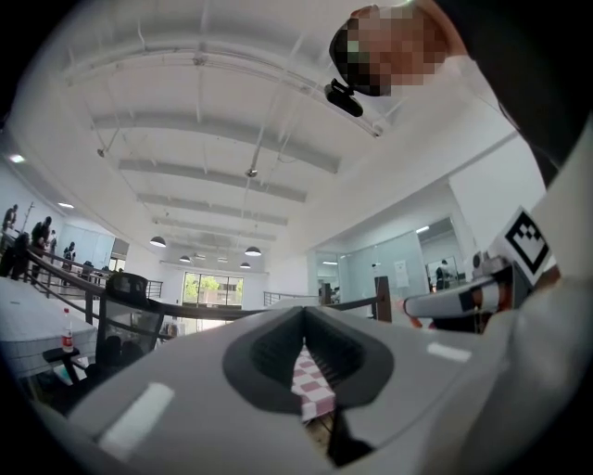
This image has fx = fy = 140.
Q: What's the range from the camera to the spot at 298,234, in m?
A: 4.353 m
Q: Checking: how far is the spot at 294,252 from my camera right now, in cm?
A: 453.7 cm
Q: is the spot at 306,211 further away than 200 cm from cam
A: Yes
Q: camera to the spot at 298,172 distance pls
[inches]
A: 125.9 in
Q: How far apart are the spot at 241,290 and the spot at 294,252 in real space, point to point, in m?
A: 4.123 m
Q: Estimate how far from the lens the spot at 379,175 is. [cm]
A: 195.9 cm
